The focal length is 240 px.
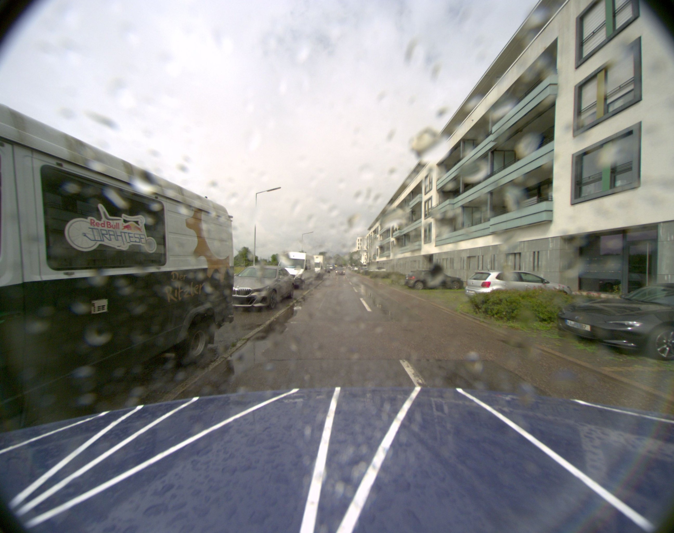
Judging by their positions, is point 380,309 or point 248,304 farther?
point 380,309

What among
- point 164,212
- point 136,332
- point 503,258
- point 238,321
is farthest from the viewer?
point 503,258

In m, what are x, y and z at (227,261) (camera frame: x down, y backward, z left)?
(-0.15, -4.66, 2.19)

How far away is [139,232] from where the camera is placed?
15.4 ft

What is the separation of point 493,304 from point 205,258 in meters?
7.52

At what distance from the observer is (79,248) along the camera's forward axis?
6.56ft

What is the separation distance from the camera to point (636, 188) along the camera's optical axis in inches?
379

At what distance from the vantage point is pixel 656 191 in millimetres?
9067

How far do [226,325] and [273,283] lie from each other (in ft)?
13.4

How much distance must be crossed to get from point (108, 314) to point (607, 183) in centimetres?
1720

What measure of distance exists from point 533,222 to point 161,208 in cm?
1811

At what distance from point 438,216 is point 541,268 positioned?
15880 mm

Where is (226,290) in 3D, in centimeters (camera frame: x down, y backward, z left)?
(40, -459, 216)

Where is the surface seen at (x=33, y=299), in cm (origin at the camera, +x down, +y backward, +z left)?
(21, -168, 216)

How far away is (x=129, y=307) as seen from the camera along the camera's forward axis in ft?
7.94

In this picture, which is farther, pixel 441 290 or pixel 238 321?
pixel 441 290

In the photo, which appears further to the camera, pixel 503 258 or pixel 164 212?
pixel 503 258

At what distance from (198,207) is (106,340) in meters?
2.31

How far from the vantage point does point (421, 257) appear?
3544 cm

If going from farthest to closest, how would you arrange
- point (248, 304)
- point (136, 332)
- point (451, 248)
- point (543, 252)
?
point (451, 248)
point (543, 252)
point (248, 304)
point (136, 332)

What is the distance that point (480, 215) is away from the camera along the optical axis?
2406 centimetres

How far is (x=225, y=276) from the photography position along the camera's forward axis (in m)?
4.60

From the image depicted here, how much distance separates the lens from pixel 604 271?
11832 mm
